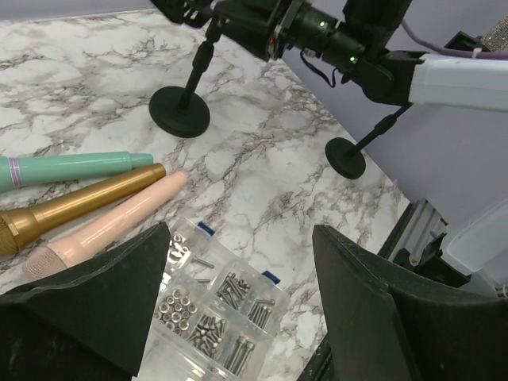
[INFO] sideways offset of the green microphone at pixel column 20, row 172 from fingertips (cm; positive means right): -27
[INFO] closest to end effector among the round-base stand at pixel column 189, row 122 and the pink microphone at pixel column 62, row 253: pink microphone
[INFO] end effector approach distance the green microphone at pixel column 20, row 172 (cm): 17
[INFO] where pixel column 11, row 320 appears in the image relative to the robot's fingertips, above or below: below
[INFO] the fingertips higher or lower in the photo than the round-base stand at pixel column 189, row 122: lower
